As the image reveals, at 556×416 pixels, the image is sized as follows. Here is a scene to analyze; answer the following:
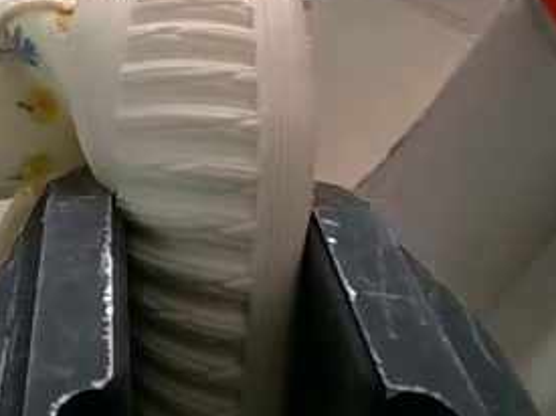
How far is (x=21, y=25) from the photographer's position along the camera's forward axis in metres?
0.09

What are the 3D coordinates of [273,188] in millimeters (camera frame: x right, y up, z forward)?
(-1, 2, 75)

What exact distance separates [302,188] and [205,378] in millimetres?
20

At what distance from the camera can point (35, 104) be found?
9.7cm

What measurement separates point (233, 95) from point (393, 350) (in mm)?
27

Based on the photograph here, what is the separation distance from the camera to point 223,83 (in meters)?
0.08

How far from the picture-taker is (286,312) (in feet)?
0.25

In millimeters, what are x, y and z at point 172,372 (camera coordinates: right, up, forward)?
(-10, -16, 78)

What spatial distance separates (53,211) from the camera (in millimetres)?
77

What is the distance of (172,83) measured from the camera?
0.252 ft

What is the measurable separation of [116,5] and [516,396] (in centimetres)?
5.3

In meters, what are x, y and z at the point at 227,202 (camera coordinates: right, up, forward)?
(-0.005, 0.001, 0.074)

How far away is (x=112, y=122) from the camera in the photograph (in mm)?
77

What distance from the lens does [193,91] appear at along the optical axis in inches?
3.00

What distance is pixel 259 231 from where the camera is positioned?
0.07 meters

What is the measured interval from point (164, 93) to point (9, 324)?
0.088ft
